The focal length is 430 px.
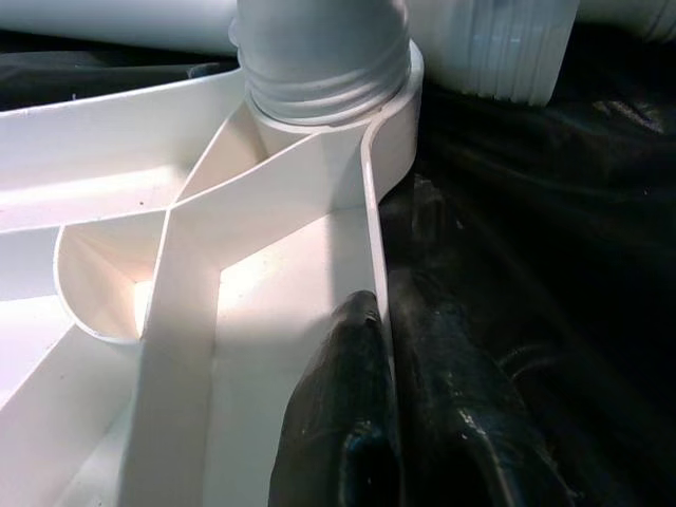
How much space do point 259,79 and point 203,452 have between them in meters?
0.106

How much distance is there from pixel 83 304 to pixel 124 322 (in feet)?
0.050

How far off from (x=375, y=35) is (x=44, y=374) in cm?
12.5

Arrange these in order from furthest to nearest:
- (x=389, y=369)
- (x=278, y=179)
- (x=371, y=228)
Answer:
1. (x=278, y=179)
2. (x=371, y=228)
3. (x=389, y=369)

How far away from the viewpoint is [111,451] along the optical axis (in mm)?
120

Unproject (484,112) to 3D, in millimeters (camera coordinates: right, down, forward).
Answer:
(53, -53, 161)

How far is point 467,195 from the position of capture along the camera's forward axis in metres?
0.148

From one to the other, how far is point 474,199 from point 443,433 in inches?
4.13

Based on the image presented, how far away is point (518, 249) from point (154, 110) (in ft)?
0.456

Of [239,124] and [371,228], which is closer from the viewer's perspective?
[371,228]

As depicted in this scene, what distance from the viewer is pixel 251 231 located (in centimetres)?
14.6

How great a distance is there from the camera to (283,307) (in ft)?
0.450

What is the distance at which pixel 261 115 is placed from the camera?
0.430 ft

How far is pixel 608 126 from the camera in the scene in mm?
155

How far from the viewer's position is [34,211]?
0.622ft

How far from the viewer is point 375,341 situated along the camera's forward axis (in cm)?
6.9

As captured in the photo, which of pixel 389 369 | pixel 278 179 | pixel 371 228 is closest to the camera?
pixel 389 369

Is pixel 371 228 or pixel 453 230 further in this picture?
pixel 453 230

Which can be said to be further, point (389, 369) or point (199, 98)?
point (199, 98)

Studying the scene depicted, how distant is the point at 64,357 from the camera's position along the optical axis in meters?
0.116

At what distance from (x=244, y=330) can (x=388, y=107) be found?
81mm

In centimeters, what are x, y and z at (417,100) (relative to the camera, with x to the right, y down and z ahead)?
(2.4, -4.9, 13.6)

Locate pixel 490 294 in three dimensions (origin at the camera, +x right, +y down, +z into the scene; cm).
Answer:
(4.3, 1.2, 12.5)
